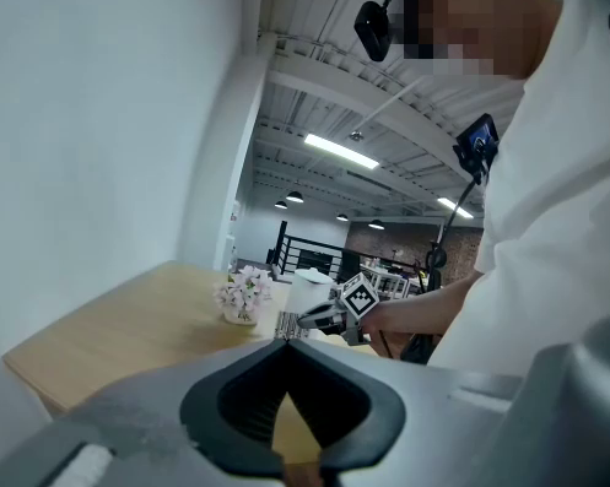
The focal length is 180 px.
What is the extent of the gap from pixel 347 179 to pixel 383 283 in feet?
7.316

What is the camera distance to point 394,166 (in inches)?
133.12

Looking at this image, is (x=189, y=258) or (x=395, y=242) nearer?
(x=189, y=258)

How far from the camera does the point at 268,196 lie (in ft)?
12.975

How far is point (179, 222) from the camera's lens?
1047mm

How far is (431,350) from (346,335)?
925 millimetres

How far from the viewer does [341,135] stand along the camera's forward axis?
2895 mm

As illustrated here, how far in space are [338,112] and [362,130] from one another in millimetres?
510

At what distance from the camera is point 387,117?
1.801m

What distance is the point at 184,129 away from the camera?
776 mm

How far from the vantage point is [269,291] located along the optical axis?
56.7cm

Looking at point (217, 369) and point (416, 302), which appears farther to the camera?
point (416, 302)

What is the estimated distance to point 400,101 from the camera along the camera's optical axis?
1834mm

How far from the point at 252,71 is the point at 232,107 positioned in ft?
1.371

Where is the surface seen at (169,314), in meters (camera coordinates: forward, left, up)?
(0.476, 0.422, -0.230)

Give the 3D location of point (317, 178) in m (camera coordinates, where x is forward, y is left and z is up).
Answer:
(4.050, -0.293, 1.453)

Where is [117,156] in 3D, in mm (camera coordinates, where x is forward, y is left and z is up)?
(371, 568, 276)

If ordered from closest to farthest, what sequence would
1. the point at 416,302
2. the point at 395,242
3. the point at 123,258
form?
the point at 416,302 → the point at 123,258 → the point at 395,242

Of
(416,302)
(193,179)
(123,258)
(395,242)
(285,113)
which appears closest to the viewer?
(416,302)

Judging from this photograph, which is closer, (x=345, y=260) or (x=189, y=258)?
(x=189, y=258)

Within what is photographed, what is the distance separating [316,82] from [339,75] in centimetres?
32.1

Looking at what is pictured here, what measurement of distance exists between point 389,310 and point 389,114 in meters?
2.265

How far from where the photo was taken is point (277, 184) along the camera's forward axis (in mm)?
3961
